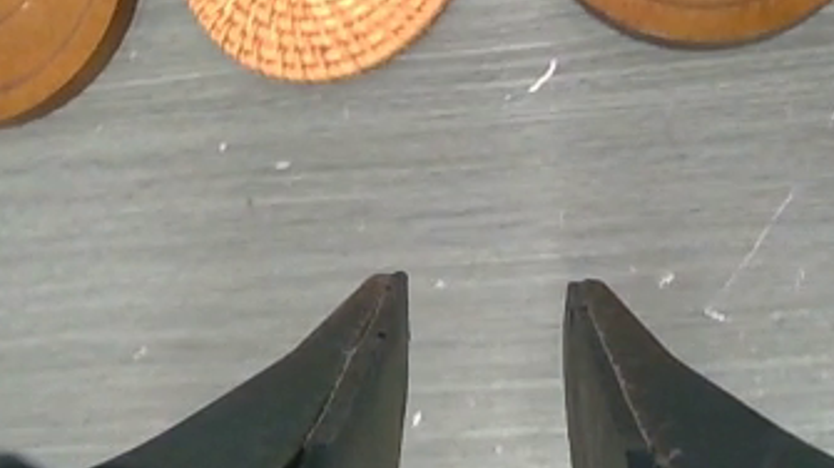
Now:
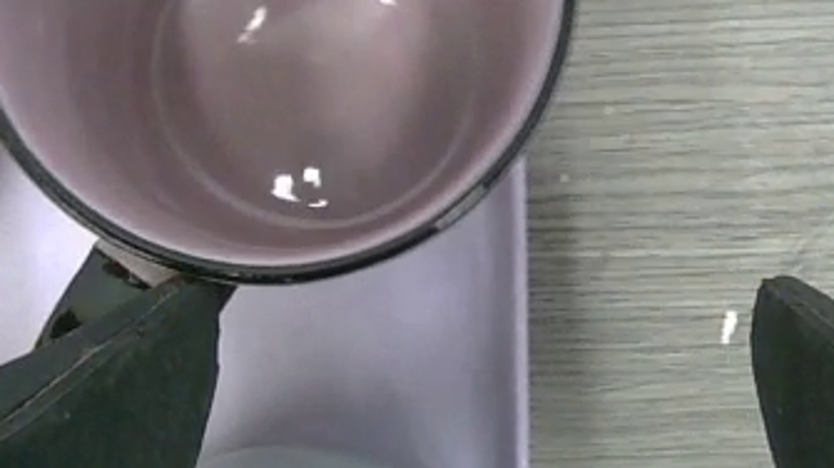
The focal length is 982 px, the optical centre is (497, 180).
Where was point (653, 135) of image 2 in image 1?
out of view
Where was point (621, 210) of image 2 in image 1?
out of view
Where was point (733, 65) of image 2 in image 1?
out of view
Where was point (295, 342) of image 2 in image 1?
out of view
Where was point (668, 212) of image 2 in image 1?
out of view
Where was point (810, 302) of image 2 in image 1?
on the gripper
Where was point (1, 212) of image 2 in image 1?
out of view
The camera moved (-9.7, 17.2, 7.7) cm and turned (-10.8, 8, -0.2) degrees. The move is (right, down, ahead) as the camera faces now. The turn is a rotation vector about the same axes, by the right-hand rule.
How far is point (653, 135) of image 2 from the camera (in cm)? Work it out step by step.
Same point in image 1: out of view, so can't triangulate
Estimated depth ≈ 23.4 cm
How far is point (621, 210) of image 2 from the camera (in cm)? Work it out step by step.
Same point in image 1: out of view, so can't triangulate
Estimated depth ≈ 23.5 cm
